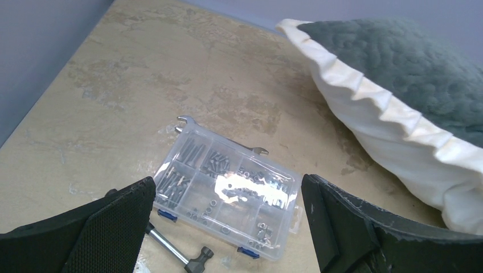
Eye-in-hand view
how far to the pillowcase located at x=410, y=62 from the fingertips
In mm, please. No need to be exact. Answer: 407 millimeters
Sideways move to line up with the wrench located at x=188, y=121, please. In mm, please. No need to be exact. Answer: 89 millimeters left
How far ahead, along the approach direction, is the wrench located at x=188, y=121 from the gripper fingers? In mm, please. No need to be exact. Answer: 222 millimeters
